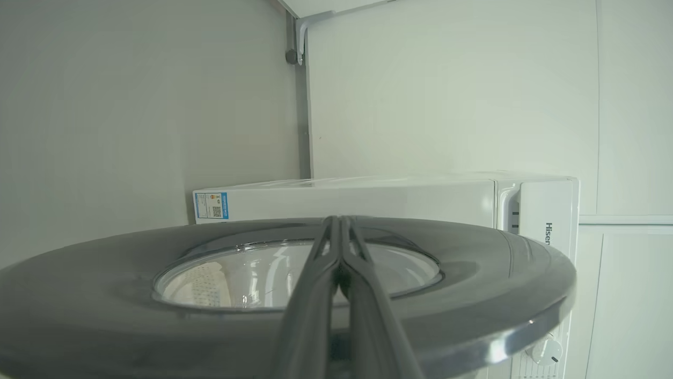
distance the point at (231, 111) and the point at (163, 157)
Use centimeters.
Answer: About 28.7 centimeters, straight-line.
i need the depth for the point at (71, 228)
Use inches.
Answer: Depth: 17.8 inches.
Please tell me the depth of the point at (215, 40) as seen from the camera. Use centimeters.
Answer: I'd say 77.4 centimeters.
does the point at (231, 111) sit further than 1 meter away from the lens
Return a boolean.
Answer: False
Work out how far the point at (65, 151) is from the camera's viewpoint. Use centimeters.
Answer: Its depth is about 44.4 centimeters.
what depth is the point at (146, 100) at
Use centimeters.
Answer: The depth is 58.3 centimeters.
